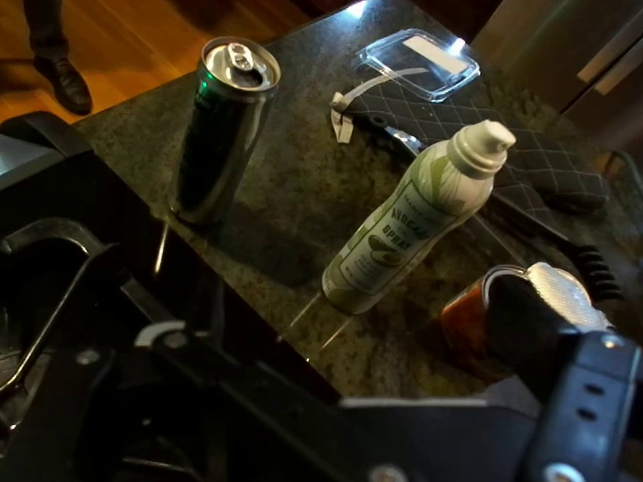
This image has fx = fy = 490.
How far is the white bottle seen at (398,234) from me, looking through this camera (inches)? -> 13.7 in.
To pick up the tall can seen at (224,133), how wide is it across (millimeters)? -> 53 mm.
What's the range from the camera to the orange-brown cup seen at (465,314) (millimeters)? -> 440 mm.
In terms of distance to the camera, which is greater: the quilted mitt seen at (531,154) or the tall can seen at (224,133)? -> The quilted mitt.
